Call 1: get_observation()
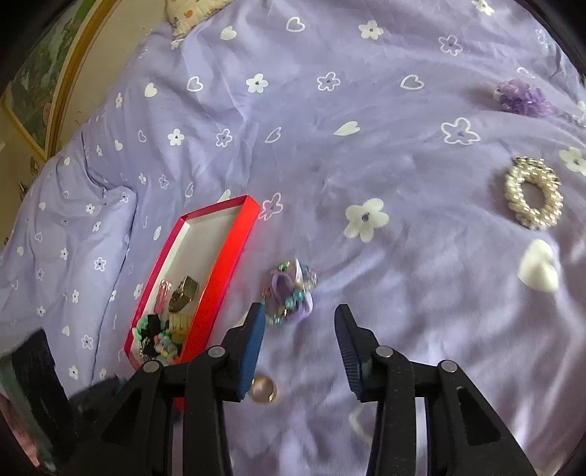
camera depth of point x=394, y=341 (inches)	4.9
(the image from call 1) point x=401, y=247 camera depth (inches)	6.0
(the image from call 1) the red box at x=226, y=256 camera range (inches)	9.9
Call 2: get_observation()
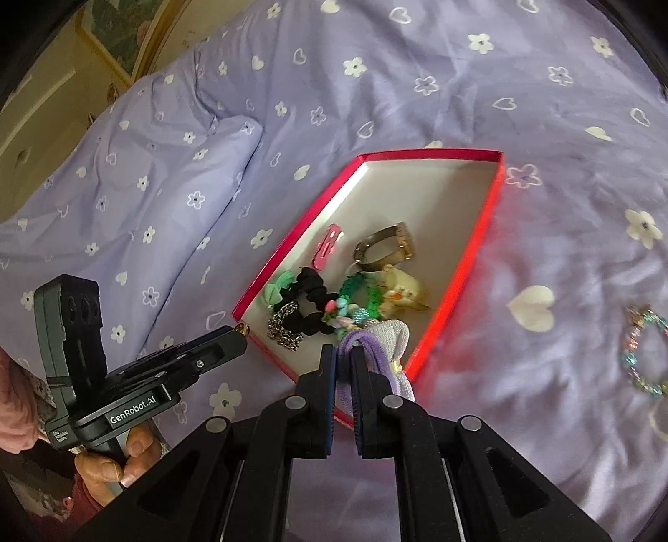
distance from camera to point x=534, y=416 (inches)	3.9
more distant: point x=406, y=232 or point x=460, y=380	point x=406, y=232
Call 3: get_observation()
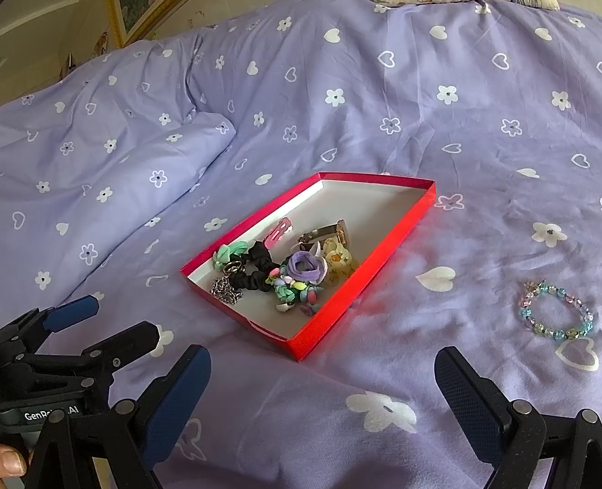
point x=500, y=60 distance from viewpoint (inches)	14.3
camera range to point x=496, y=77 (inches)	15.1
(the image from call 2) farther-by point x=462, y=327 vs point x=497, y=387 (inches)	1.5
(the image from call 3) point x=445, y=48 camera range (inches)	16.4
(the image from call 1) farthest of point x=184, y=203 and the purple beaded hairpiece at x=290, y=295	point x=184, y=203
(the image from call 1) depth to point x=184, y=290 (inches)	10.4
